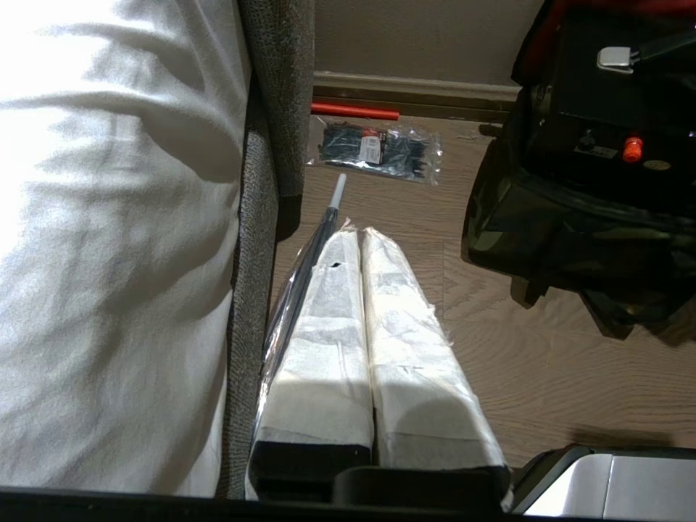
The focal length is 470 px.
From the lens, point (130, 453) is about 0.192 m away.
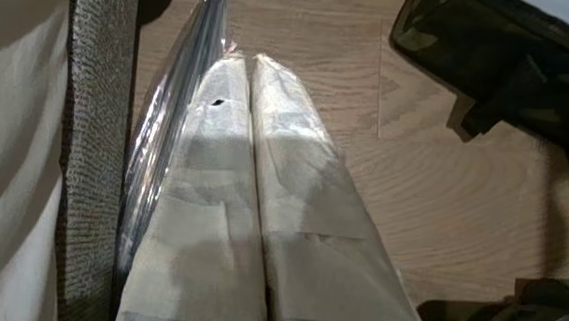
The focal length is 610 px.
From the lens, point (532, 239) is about 0.703 m away.
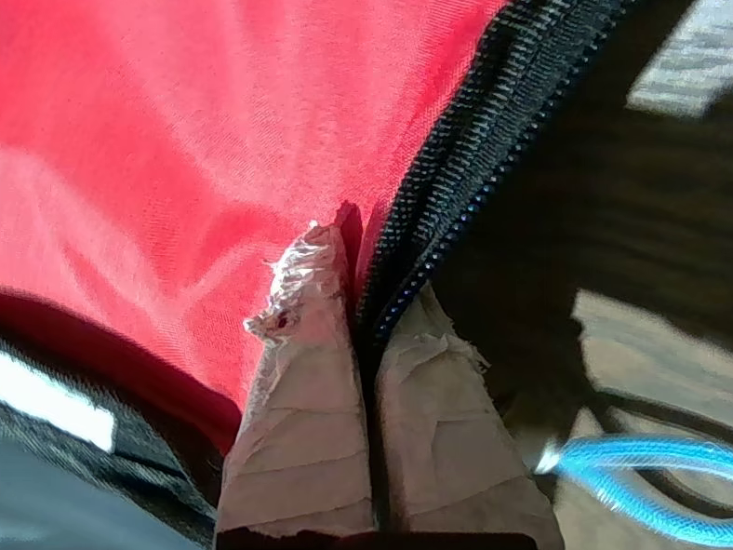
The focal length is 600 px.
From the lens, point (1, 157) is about 0.193 m away.
